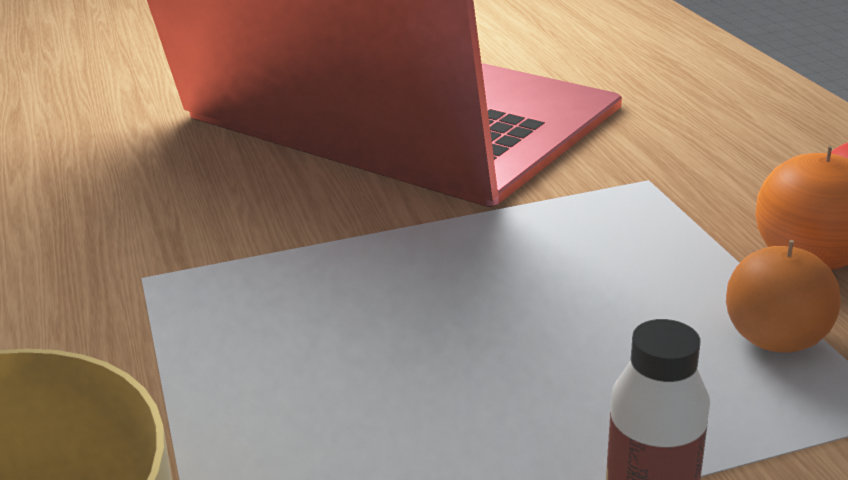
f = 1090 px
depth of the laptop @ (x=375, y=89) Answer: approx. 80.9 cm
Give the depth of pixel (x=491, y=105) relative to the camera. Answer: approx. 95.1 cm
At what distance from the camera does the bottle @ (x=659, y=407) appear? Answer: approx. 48.6 cm
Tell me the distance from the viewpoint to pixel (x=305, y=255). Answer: approx. 77.0 cm
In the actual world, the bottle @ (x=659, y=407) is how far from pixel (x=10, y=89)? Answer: approx. 79.1 cm
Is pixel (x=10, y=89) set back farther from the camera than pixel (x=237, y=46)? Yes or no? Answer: yes
